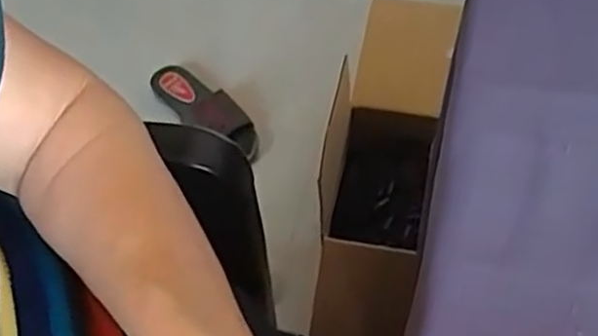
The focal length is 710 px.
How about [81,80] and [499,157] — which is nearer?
[81,80]

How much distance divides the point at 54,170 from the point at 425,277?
0.18 m

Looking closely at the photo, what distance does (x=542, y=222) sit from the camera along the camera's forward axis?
360mm

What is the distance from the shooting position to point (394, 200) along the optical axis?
2.712ft

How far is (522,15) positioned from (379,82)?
0.57m

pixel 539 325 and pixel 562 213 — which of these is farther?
pixel 562 213

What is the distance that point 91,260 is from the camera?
30.1 centimetres

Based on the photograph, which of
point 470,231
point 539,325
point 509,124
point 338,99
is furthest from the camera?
point 338,99

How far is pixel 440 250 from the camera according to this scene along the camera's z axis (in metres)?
0.35

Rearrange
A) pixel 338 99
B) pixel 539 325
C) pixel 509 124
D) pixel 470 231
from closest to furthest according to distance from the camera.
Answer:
1. pixel 539 325
2. pixel 470 231
3. pixel 509 124
4. pixel 338 99

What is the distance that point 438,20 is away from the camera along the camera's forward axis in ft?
3.14

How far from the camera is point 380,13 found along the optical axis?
3.253ft

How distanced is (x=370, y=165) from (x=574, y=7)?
1.269 feet

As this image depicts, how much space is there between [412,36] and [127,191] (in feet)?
2.42

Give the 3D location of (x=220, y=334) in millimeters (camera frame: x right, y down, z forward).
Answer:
(-28, 61, 250)

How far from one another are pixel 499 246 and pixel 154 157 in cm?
17.5

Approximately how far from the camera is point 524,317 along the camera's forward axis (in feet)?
1.08

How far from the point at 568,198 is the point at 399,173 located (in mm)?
465

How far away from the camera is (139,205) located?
1.002 feet

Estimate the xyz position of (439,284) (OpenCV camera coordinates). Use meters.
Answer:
(0.069, 0.058, 0.342)

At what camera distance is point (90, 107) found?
326mm

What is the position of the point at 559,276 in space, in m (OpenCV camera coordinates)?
(0.127, 0.053, 0.342)
